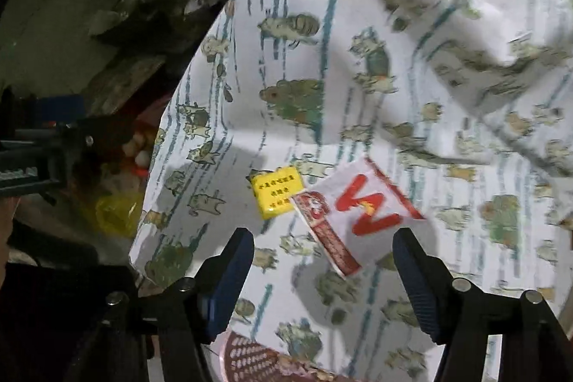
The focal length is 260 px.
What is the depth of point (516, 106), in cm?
26.5
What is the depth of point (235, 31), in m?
0.215
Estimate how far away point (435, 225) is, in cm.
28.2
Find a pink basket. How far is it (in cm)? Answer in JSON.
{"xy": [277, 377], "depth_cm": 39.6}
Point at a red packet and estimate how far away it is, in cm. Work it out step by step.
Location: (353, 212)
Endpoints: (317, 240), (396, 186)
Apparent size = √((396 - 317)² + (240 - 186)²) = 96 px
True size ≈ 11.2 cm
Depth = focal length × true size / apparent size = 260 × 11.2 / 96 = 30.3 cm
